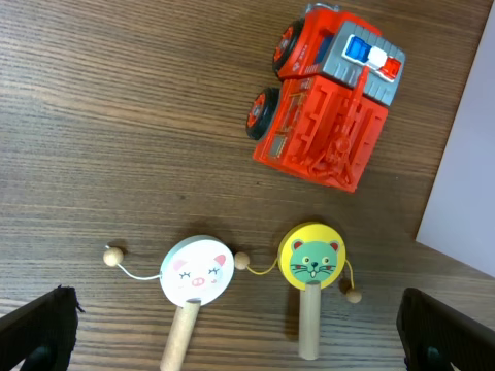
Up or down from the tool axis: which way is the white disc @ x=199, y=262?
down

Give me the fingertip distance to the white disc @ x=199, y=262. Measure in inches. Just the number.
4.8

